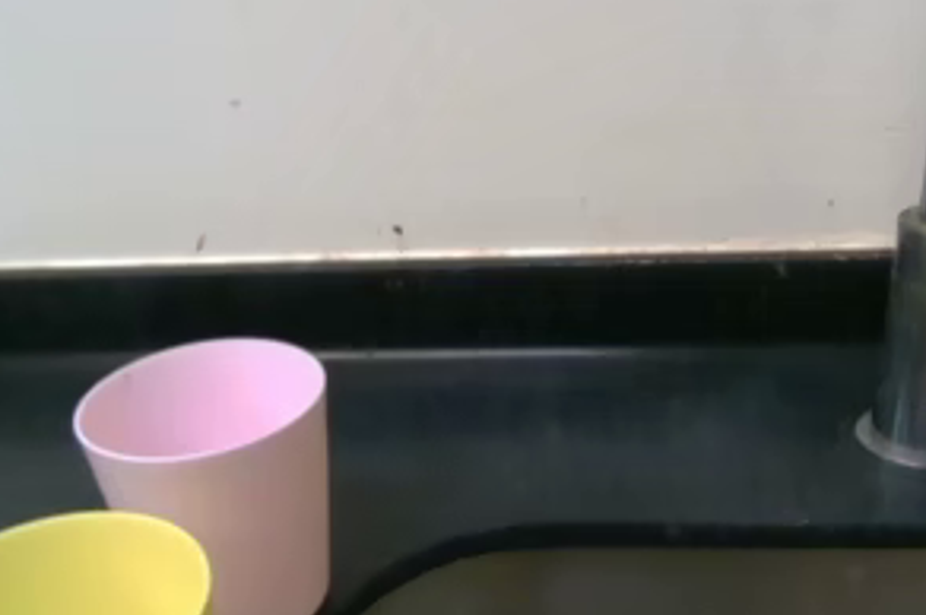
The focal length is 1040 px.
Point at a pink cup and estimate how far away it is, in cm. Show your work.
Location: (201, 423)
Edges: (105, 498), (327, 491)
Apparent span = √((327 − 105)² + (498 − 491)²) = 222 px
True span ≈ 6.6 cm
Distance = focal length × true span / apparent span = 1040 × 6.6 / 222 = 30.9 cm
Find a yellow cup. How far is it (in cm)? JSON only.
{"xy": [58, 610], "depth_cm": 27.2}
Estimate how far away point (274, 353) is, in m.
0.340
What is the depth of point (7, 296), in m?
0.528
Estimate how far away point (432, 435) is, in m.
0.449
